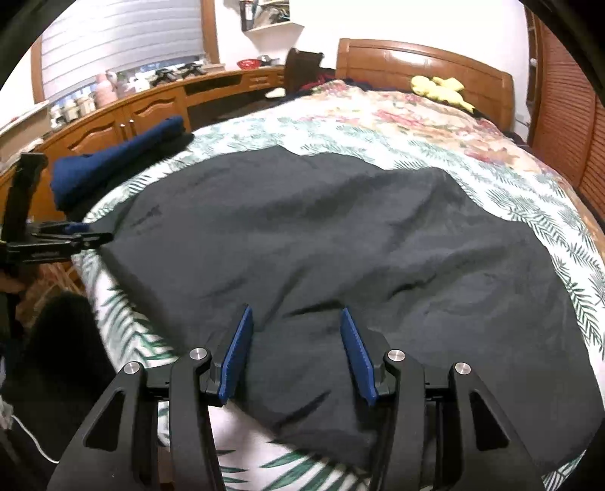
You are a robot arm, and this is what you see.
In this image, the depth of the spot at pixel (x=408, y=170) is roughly 25 centimeters.
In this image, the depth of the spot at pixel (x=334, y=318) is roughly 12 centimeters.
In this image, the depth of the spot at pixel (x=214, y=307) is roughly 13 centimeters.
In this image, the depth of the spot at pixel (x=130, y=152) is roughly 35 centimeters.
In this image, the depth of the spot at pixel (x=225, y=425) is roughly 11 centimeters.
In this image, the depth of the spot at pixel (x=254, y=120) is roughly 72 centimeters.
